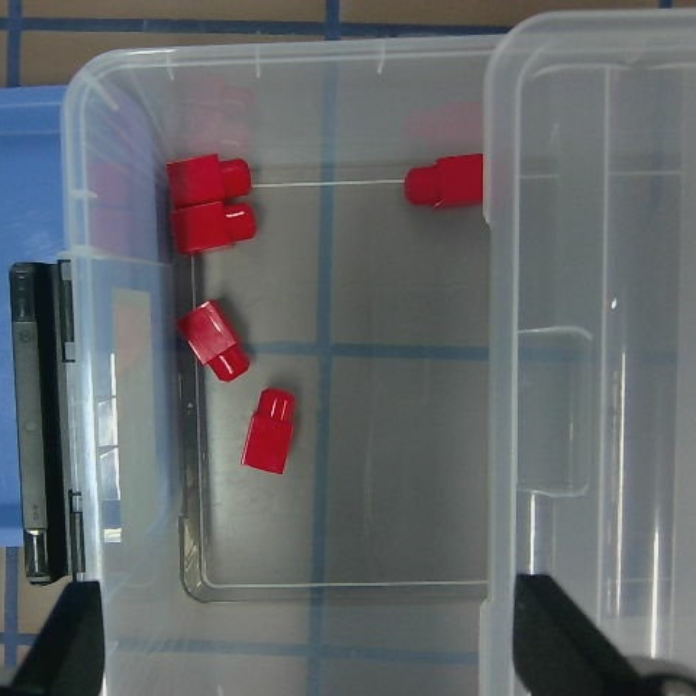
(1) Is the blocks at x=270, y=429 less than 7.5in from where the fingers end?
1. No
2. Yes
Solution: 1.
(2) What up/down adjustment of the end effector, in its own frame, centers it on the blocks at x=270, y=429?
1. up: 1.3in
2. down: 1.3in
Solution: 2.
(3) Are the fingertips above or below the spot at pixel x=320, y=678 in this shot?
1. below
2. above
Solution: 2.
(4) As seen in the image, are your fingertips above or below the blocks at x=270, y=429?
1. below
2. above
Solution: 1.
